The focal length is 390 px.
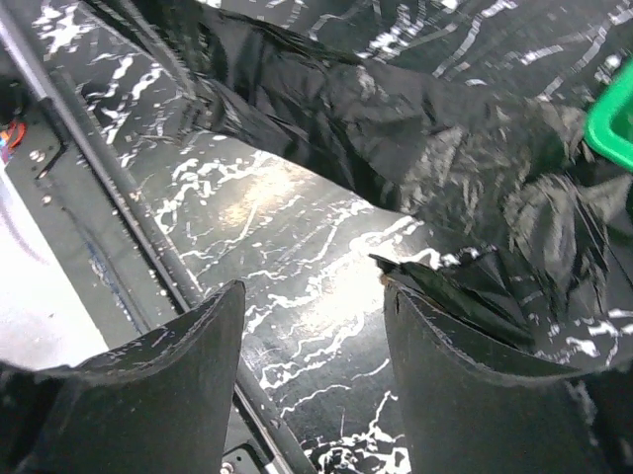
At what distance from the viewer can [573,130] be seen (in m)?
0.294

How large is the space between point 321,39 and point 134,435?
0.367 meters

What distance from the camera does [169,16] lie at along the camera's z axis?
0.617ft

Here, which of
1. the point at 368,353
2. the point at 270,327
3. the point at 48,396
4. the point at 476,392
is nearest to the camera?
the point at 48,396

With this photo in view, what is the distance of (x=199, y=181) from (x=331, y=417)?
28.3 cm

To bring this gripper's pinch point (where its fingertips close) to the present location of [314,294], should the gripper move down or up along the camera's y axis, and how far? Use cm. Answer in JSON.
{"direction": "down", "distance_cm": 3.4}

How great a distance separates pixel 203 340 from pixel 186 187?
0.358m

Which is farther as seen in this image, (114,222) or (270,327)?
(114,222)

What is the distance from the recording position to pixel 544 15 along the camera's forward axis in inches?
11.64

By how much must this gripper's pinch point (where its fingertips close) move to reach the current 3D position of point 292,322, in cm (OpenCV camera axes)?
(-2.7, 6.4, 24.7)

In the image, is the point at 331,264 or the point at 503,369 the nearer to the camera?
the point at 503,369

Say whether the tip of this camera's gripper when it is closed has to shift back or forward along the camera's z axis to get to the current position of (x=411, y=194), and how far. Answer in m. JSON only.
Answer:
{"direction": "forward", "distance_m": 0.188}

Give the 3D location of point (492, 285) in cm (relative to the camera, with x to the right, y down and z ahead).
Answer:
(13.2, 3.5, 29.8)

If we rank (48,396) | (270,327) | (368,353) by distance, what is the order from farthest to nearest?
(270,327)
(368,353)
(48,396)

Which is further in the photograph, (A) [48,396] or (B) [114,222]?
(B) [114,222]

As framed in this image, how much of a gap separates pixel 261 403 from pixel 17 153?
0.444 metres

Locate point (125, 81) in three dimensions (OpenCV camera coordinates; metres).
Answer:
(-0.222, -0.182, 0.435)

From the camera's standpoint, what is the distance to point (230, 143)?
39.9 cm

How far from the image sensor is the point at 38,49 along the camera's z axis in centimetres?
47.4

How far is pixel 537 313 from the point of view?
1.046ft

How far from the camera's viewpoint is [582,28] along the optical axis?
289 millimetres

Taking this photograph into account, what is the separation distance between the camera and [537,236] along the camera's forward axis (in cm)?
31.3

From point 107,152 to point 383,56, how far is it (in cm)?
33.4

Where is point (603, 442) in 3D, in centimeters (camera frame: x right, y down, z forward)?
(3.0, 2.2, 4.1)

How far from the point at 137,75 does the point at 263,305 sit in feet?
0.958

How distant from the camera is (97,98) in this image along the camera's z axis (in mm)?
451

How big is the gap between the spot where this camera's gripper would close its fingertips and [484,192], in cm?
22.8
